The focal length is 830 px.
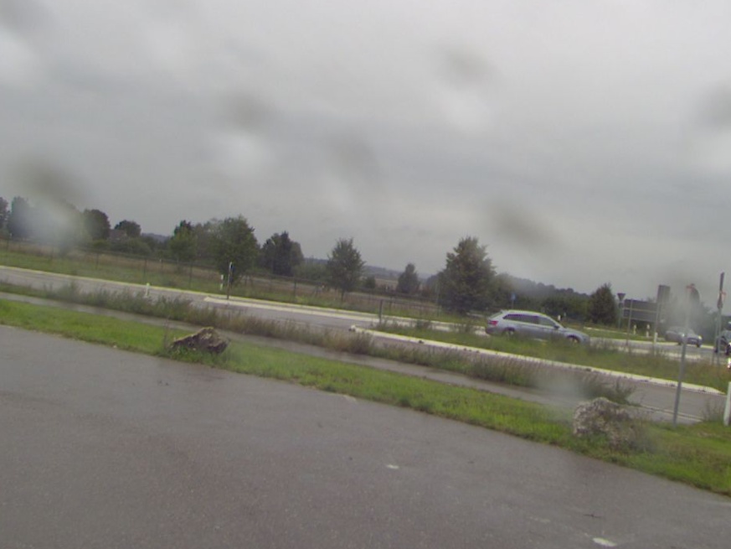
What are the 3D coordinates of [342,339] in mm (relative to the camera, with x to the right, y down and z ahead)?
(-699, 1933, 25495)

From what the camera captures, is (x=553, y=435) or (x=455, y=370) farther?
(x=455, y=370)

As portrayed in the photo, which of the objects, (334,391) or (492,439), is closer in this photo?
(492,439)

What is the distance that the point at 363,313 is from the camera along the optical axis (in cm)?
4255

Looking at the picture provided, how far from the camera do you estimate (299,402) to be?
8876 millimetres

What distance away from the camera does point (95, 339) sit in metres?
12.3

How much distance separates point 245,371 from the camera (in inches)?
430

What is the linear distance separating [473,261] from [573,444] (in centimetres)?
4930

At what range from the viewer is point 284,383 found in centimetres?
1030

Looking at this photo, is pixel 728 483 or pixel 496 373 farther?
pixel 496 373

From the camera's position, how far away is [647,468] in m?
7.64

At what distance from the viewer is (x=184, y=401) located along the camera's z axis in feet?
27.1

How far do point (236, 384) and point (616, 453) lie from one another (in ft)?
14.3

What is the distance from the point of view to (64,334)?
12.7 meters

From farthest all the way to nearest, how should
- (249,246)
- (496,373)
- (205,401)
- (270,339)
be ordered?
(249,246), (270,339), (496,373), (205,401)

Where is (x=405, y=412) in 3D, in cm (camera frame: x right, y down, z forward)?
(45, 149, 921)

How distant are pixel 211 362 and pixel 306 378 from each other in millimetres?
1492

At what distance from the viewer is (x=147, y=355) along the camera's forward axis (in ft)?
36.5

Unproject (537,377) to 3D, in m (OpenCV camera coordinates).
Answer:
(4.77, 2.73, 22.72)

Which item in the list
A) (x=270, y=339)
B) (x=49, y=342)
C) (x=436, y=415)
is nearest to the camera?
(x=436, y=415)

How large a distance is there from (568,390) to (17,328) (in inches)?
569

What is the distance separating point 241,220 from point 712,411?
37491 mm

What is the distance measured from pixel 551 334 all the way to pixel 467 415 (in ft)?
95.2
